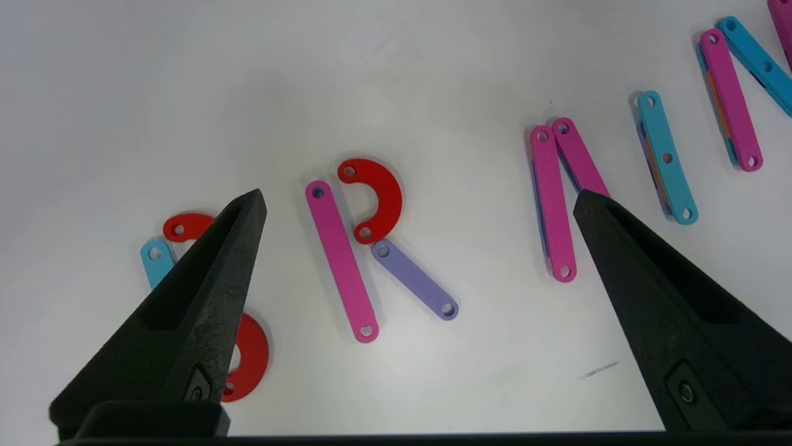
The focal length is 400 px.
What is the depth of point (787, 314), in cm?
35.5
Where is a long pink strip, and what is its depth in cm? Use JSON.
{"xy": [540, 140], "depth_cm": 33.1}
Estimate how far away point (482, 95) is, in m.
0.34
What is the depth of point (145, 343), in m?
0.07
